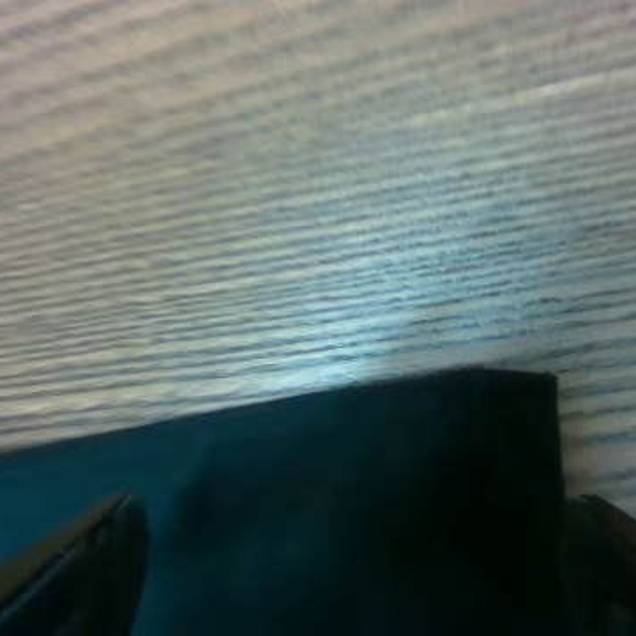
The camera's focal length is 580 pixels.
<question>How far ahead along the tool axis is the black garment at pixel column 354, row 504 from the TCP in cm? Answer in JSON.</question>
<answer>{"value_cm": 2.2}</answer>
